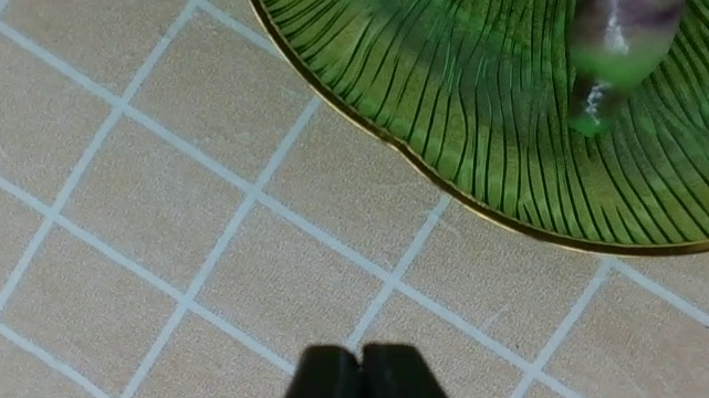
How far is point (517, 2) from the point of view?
29.9 cm

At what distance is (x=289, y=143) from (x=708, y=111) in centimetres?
12.1

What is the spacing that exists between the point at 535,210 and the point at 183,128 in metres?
0.107

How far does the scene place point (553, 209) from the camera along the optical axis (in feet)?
0.897

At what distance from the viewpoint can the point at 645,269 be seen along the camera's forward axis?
0.295 m

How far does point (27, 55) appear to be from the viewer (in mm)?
304

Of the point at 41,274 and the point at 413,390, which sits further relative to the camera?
the point at 41,274

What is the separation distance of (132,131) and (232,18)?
4.6 cm

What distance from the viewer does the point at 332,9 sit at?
0.282 metres

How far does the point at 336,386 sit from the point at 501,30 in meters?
0.212

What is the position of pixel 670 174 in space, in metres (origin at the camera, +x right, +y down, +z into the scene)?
(0.088, -0.007, 0.282)

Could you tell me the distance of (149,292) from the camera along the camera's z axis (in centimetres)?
30.4

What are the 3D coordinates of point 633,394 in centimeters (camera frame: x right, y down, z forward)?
(8.1, 5.7, 29.8)

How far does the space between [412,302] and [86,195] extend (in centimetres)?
10.3

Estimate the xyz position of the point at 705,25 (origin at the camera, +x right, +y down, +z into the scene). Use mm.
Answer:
(101, -50, 292)

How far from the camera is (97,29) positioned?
0.302 m

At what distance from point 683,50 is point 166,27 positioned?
0.500 feet

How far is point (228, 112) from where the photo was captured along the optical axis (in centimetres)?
30.0

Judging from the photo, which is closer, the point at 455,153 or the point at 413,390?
the point at 413,390

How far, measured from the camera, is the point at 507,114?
11.39 inches
